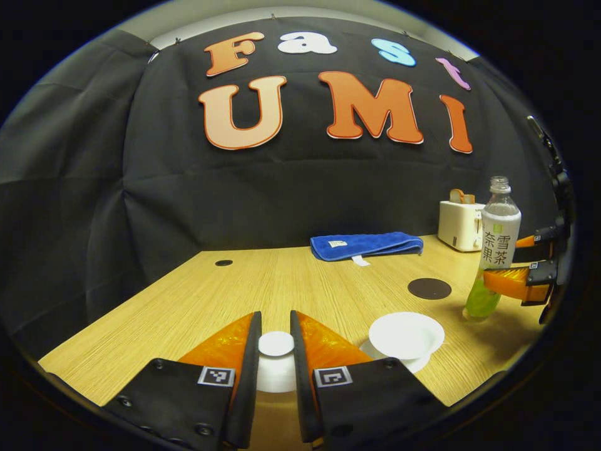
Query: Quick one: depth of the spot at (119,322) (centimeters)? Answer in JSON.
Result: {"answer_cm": 19.8}
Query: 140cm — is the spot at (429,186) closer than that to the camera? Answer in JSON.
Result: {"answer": true}
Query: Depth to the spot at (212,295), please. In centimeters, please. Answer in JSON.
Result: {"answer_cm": 36.6}
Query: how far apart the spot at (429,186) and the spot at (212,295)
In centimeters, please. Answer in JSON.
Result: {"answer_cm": 80.8}
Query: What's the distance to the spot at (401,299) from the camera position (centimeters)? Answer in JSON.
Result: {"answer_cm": 32.5}
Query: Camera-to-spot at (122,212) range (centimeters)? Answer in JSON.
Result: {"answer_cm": 50.9}
